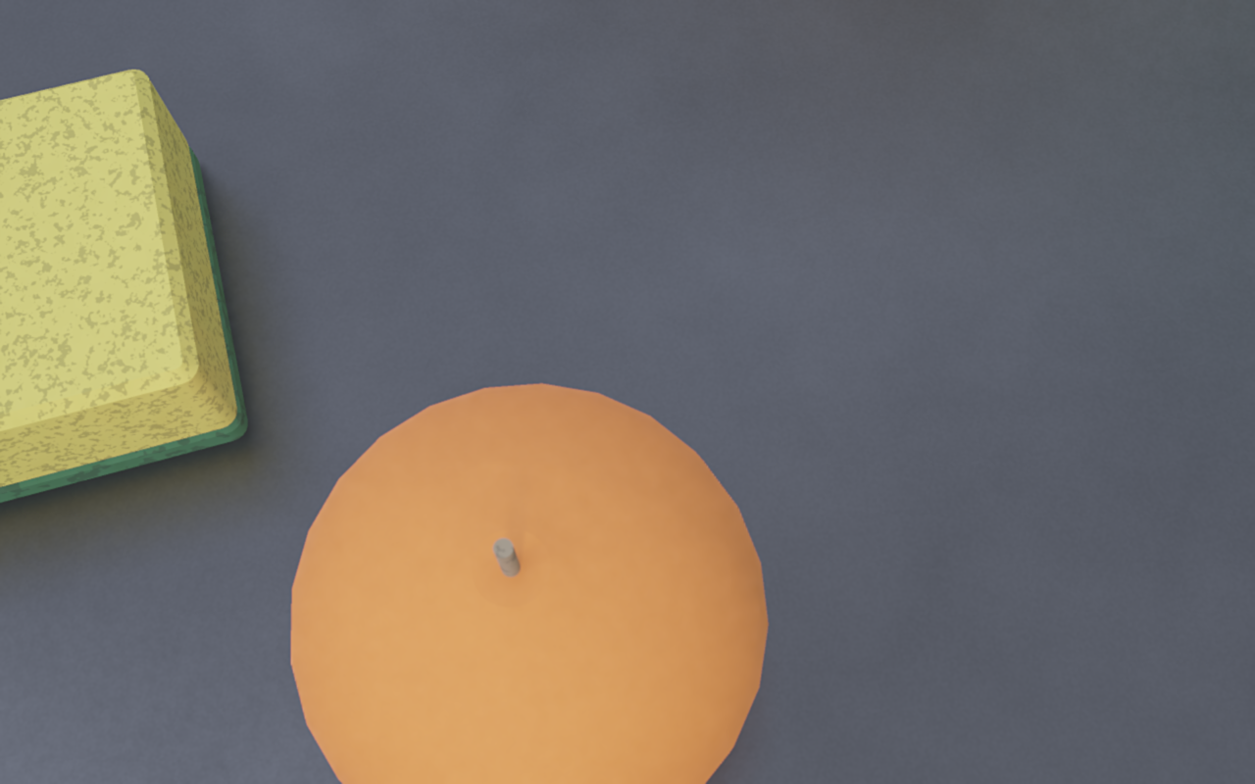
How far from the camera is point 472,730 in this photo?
159mm

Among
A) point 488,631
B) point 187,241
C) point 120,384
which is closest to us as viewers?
point 488,631

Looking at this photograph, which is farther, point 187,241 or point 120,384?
point 187,241

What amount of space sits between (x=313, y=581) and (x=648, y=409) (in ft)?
0.280

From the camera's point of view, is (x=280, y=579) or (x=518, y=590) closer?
(x=518, y=590)

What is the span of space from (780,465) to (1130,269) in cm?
8.2

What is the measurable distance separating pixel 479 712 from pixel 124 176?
0.407ft

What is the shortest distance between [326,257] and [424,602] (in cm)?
11.1

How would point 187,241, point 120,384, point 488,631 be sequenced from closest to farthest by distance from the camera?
point 488,631 < point 120,384 < point 187,241

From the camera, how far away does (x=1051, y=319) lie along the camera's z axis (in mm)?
247

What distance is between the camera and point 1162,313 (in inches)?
9.72

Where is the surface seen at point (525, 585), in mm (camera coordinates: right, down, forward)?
(-13, 25, 161)

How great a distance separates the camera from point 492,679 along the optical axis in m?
0.159

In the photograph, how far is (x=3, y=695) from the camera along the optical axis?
22.2cm

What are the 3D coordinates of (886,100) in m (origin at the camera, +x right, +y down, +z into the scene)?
(0.055, -0.062, 0.266)

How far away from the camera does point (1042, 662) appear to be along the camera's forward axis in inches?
8.75

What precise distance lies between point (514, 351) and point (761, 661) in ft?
0.287

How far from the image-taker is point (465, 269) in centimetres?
25.2

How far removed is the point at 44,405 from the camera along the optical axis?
20.8 centimetres

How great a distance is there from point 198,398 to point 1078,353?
164 mm

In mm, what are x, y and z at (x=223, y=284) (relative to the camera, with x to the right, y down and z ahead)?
(-81, -21, 251)

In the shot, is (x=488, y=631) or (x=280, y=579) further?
(x=280, y=579)

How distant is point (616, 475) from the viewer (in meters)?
0.171
